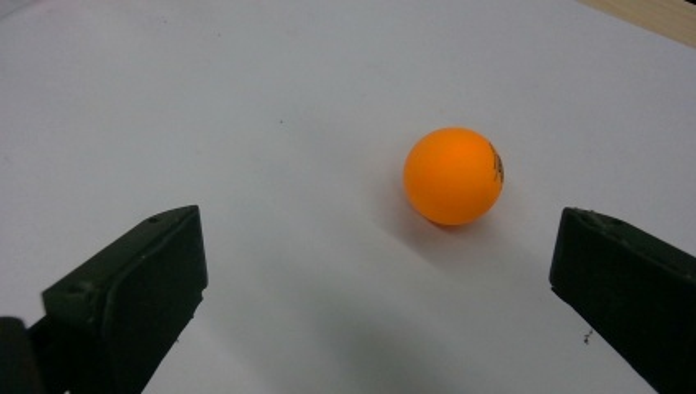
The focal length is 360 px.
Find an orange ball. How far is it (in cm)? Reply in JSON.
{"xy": [453, 168], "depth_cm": 13.1}
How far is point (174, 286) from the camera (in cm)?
7.0
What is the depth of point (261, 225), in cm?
16.0
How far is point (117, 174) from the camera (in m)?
0.170
